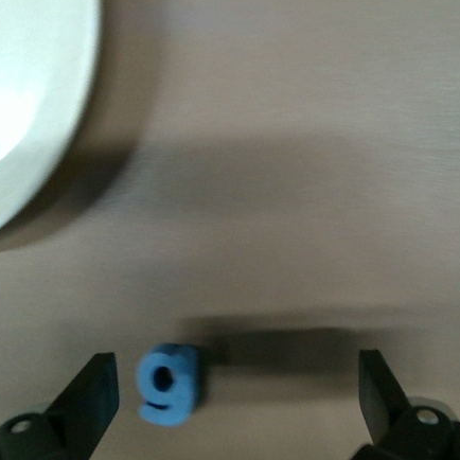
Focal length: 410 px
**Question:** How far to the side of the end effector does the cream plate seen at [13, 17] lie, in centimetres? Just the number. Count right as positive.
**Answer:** -8.6

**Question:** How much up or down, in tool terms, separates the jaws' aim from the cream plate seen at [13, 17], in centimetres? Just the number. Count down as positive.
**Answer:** -13.3

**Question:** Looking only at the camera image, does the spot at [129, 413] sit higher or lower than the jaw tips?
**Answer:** lower

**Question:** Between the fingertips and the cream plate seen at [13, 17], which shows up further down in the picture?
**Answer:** the fingertips

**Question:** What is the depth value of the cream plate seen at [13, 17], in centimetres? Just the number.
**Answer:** 15.6

